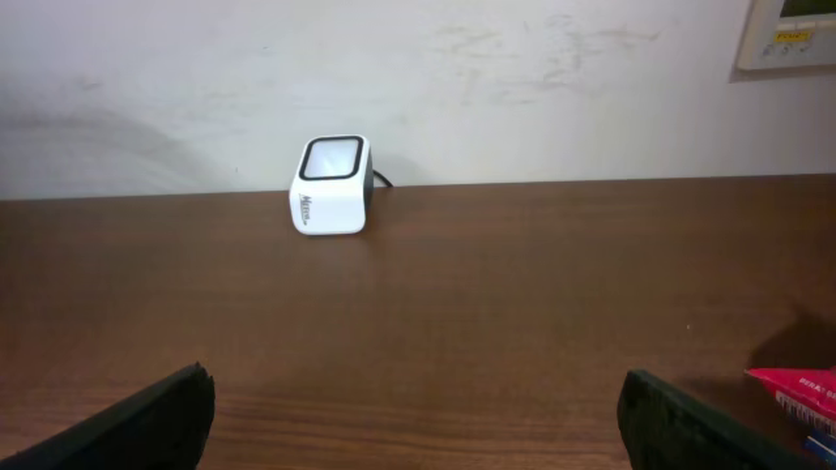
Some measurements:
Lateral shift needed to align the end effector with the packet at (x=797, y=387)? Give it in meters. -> right 0.205 meters
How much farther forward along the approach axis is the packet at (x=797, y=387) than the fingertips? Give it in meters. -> approx. 0.101 meters
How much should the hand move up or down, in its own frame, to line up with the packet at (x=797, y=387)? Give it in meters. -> down 0.097 meters
